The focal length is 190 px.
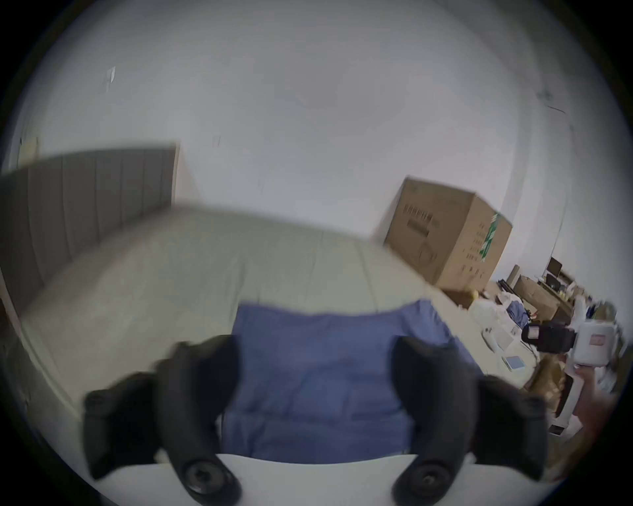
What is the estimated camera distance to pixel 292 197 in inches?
44.52

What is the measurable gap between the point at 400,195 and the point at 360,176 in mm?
342

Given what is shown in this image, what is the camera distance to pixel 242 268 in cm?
51.2

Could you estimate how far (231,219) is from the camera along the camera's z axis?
2.613 feet

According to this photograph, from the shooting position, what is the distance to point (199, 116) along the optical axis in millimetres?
784

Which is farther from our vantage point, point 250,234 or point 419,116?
point 419,116

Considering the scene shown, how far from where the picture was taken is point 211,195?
3.409ft

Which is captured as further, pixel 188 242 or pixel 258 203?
pixel 258 203

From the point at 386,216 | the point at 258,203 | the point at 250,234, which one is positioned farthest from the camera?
the point at 386,216

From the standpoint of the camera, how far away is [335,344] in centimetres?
34.2

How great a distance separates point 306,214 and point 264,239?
540 millimetres

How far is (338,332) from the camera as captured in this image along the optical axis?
14.91 inches

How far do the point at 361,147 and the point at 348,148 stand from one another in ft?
0.288

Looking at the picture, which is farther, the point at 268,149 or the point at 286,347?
the point at 268,149

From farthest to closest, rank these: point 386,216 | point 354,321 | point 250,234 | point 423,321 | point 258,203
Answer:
1. point 386,216
2. point 258,203
3. point 250,234
4. point 423,321
5. point 354,321

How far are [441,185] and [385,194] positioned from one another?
0.419 meters

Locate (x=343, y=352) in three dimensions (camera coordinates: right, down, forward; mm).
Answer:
(51, 192, 330)

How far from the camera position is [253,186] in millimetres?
1063

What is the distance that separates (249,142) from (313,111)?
415 millimetres

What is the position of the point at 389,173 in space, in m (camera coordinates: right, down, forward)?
(0.488, -0.544, 1.131)

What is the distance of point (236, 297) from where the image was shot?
405 mm

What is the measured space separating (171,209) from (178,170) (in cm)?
42.5

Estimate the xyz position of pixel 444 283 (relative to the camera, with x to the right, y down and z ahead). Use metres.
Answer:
(0.656, 0.151, 0.809)
